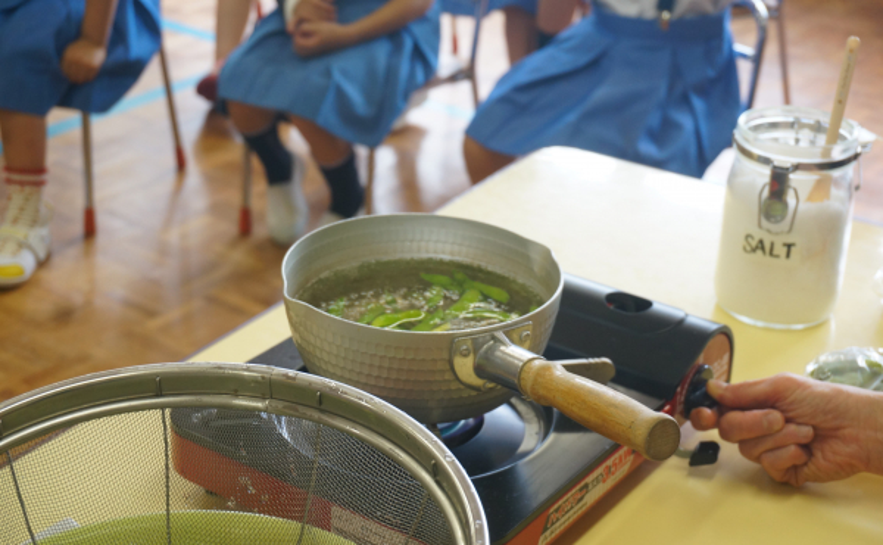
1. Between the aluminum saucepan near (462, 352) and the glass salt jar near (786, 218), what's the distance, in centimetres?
37.1 cm
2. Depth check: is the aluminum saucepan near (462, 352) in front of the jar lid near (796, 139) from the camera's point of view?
yes
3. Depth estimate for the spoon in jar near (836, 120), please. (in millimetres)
1029 mm
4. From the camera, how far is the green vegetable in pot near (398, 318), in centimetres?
93.9 cm
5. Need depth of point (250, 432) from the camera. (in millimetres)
848 mm
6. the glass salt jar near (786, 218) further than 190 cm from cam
no
